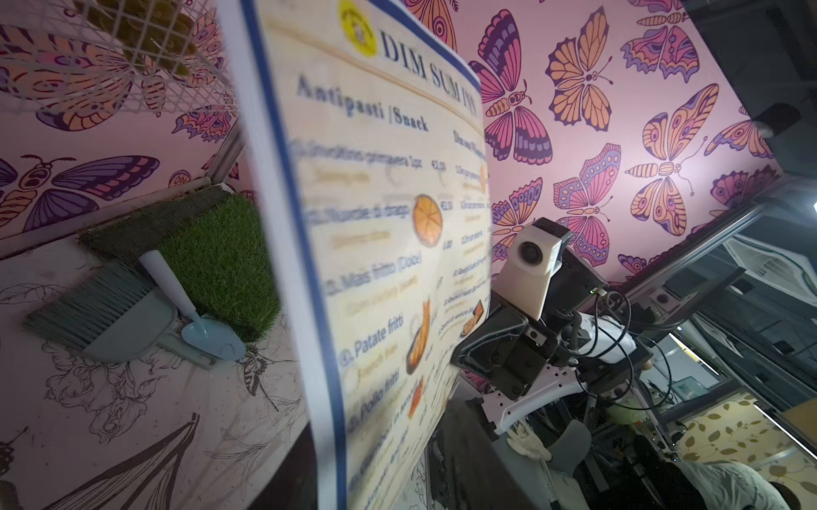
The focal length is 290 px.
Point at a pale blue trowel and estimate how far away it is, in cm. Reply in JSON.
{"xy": [205, 333], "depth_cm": 43.7}
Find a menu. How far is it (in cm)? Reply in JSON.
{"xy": [361, 115], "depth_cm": 7.2}
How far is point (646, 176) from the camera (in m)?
0.701
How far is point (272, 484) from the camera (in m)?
0.060
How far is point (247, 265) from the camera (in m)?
0.567
